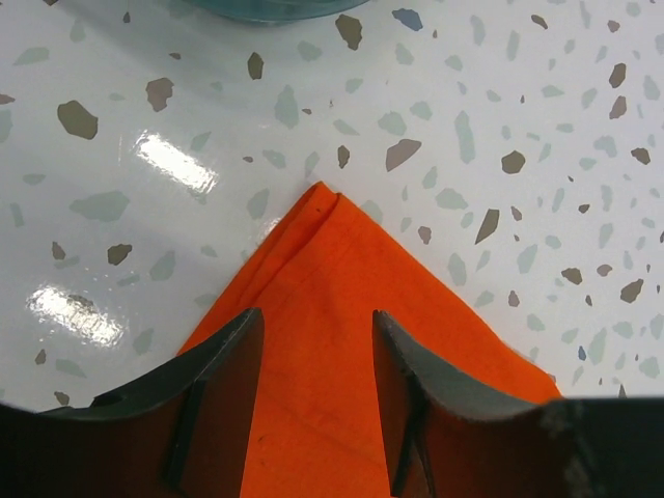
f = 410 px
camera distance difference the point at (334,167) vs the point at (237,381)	4.6 inches.
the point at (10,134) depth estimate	7.1 inches.
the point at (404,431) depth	3.3 inches.
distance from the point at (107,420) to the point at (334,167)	7.6 inches.
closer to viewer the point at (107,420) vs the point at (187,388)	The point at (107,420).
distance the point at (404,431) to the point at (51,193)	7.5 inches.
